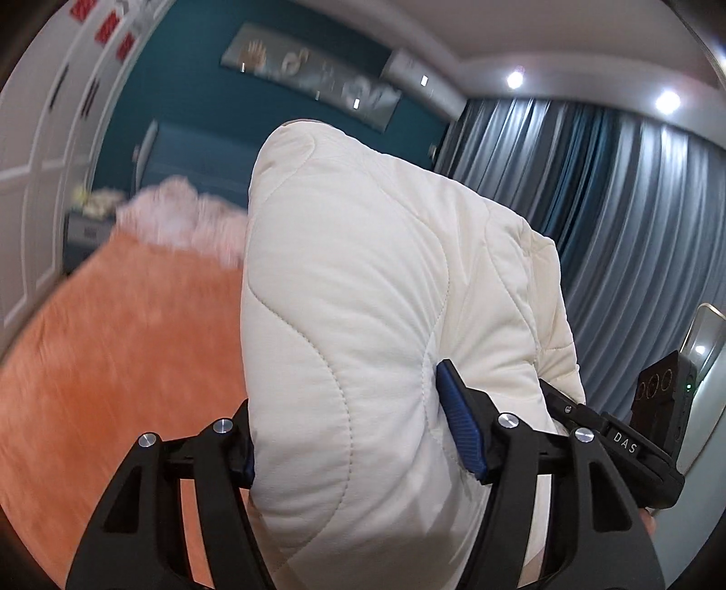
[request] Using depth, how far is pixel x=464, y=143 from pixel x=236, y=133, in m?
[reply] 1.93 m
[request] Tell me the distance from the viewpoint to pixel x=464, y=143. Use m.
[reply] 2.19 m
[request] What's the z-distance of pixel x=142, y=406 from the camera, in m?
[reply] 0.41 m
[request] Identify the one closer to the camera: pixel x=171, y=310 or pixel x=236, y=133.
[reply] pixel x=171, y=310
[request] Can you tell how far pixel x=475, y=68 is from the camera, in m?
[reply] 1.60 m
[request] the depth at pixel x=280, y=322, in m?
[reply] 0.08 m
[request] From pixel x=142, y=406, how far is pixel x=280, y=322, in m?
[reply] 0.58 m
